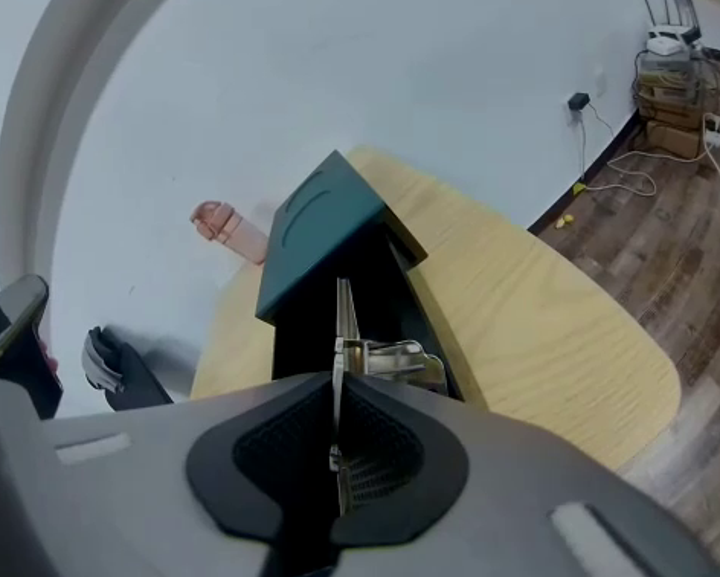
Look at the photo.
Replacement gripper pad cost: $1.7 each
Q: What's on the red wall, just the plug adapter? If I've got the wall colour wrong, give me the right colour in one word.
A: White
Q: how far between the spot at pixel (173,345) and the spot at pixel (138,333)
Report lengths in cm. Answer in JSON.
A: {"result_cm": 15.4}
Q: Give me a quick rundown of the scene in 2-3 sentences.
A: A gripper with grey and black jaws is holding a shiny metal item over an open dark box on a light wooden table. A pink bottle is beside the box, against a plain white wall. Off to the right there's a wood-look floor with cables and some stacked boxes in the corner.
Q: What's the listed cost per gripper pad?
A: $1.7 each
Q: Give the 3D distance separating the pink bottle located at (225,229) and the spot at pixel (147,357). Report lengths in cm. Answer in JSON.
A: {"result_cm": 87.6}
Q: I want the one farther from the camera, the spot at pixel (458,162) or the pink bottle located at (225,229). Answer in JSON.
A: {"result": "spot at pixel (458,162)"}
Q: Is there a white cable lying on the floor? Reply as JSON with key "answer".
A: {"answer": "yes"}
